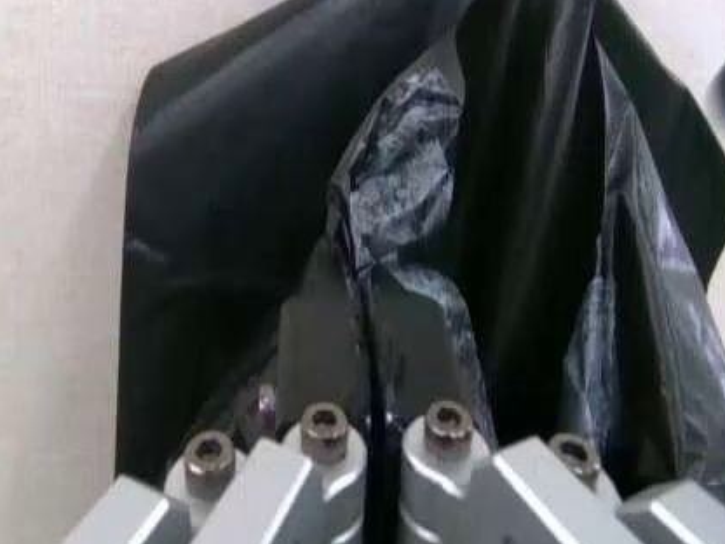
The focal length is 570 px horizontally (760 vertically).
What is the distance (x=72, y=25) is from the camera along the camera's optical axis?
0.631 feet

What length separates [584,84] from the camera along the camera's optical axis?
0.20 meters

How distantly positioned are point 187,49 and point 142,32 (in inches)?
0.69

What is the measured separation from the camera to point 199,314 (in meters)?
0.21

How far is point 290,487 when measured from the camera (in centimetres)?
7.7

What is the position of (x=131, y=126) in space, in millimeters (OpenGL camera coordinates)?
(-90, 43, -211)

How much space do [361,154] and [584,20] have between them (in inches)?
3.99

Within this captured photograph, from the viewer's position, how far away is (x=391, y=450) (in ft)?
0.32

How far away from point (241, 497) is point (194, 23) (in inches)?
6.72

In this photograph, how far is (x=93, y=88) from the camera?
0.20 metres

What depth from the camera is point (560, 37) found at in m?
0.19

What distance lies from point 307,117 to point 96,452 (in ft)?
0.49

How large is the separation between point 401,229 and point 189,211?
0.10m

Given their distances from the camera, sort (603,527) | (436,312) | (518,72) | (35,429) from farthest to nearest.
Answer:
(35,429) → (518,72) → (436,312) → (603,527)

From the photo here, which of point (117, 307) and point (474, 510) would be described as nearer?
point (474, 510)

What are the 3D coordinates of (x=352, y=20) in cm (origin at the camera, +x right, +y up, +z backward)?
(-0.4, 6.8, -20.2)

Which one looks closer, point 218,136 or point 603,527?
point 603,527

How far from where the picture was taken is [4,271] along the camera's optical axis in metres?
0.21

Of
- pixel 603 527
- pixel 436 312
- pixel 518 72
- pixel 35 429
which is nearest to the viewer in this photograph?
pixel 603 527

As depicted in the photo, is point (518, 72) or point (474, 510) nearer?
point (474, 510)

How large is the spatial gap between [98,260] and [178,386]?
54mm

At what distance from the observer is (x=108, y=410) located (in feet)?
0.79

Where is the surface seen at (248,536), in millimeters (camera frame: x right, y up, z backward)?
(-15, -25, -71)
